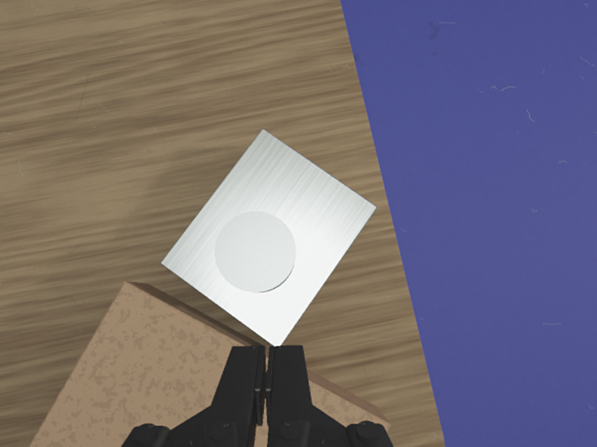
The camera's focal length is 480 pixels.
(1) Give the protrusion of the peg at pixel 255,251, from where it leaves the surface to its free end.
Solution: 2.4cm
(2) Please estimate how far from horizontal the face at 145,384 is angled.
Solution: 0 deg
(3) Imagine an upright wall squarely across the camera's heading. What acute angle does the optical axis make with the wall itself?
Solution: 9 deg
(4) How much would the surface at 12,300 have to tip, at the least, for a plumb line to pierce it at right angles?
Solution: 0 deg
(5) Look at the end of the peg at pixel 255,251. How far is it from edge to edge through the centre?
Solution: 3.2cm
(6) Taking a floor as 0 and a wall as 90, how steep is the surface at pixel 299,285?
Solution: 0 deg
